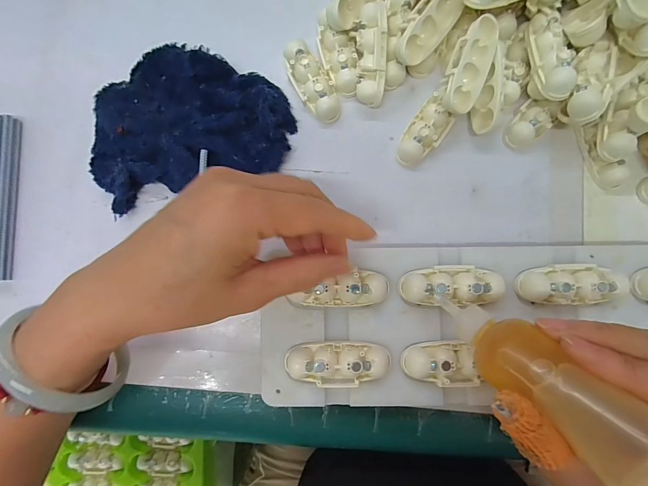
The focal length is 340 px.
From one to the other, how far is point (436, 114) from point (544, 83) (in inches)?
2.60

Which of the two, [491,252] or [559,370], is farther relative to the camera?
[491,252]

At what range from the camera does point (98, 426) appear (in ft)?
0.752

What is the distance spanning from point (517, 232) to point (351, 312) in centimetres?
13.2

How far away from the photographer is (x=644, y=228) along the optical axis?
0.240m

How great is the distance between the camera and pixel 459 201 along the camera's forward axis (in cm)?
24.4

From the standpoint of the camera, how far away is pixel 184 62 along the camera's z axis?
9.62 inches

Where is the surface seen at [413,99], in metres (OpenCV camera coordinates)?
(0.066, -0.105, 0.249)

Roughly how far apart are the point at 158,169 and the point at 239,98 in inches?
2.93

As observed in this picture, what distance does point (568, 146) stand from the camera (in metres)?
0.245

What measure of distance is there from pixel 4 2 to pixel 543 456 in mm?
444

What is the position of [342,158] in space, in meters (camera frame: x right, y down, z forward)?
(0.013, -0.061, 0.246)

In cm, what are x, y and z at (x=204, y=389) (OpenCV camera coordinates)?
(-8.2, 10.0, 23.3)

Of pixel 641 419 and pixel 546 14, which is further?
pixel 546 14

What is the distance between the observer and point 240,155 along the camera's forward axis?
0.242m

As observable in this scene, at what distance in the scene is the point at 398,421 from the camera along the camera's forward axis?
0.756 feet

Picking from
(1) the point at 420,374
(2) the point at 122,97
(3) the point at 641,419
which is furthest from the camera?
(2) the point at 122,97

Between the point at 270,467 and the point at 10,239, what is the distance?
0.335 meters

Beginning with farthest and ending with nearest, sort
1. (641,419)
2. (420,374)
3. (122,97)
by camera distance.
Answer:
1. (122,97)
2. (420,374)
3. (641,419)

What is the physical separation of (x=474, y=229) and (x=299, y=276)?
14.3 cm

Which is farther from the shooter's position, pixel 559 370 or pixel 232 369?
pixel 232 369

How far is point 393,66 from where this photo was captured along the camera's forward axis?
23.5cm

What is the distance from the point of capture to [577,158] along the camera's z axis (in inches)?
9.63
